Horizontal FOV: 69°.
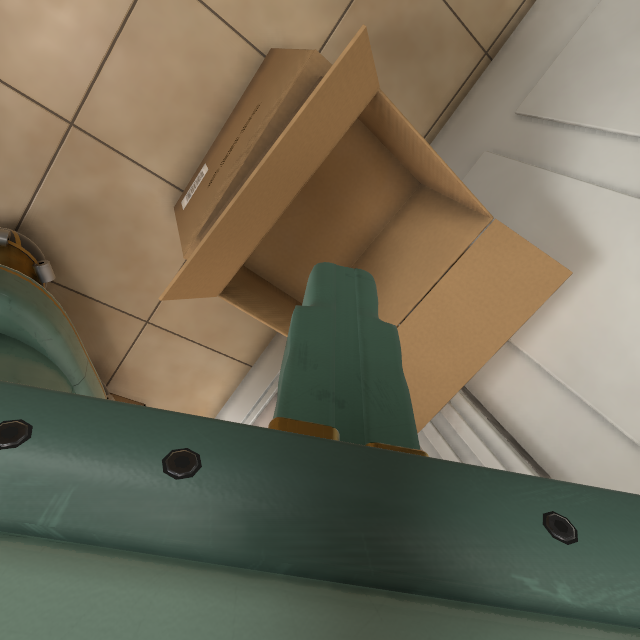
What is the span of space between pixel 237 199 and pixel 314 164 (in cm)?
12.9

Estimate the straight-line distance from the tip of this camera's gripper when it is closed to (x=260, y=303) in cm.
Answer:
51.6

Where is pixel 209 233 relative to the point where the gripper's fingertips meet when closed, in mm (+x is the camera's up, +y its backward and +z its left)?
(70, -277, 107)

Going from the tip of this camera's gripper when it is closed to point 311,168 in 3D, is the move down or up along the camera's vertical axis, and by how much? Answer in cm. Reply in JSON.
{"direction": "up", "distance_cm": 15.8}

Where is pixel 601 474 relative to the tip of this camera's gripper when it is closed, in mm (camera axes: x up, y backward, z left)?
(-182, -373, -310)

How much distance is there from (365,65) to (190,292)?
28.0cm

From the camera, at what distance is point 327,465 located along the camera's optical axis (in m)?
0.06

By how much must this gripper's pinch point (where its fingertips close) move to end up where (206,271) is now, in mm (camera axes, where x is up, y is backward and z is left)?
(41, -332, 123)

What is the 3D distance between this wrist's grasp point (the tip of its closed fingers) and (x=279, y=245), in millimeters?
637

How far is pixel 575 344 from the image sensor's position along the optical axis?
1.973 feet

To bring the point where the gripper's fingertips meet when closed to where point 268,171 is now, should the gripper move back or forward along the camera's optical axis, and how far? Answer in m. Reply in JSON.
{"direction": "forward", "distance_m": 0.281}

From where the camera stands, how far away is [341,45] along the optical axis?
2.991 feet

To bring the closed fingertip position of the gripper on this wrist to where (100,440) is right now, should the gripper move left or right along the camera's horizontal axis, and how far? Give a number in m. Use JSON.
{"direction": "left", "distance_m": 0.033}

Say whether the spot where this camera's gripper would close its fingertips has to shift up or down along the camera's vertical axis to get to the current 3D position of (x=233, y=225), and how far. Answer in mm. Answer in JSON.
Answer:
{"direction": "up", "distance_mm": 83}

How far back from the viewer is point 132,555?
0.160 ft

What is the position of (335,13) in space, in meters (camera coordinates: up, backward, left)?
(0.577, -0.882, -0.029)

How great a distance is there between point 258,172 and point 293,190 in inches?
4.11

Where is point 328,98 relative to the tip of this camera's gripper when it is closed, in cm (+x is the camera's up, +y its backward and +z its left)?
(19.2, -27.3, -0.2)

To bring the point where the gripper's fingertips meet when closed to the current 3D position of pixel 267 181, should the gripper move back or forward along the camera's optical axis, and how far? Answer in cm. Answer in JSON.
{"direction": "forward", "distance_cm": 29.5}

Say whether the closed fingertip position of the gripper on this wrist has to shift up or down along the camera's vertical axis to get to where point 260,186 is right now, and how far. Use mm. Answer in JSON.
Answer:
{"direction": "up", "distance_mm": 117}
